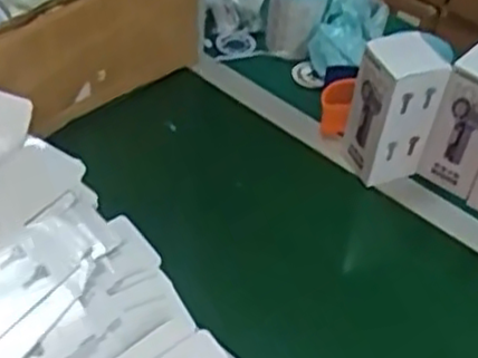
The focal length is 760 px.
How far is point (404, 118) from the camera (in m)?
0.865
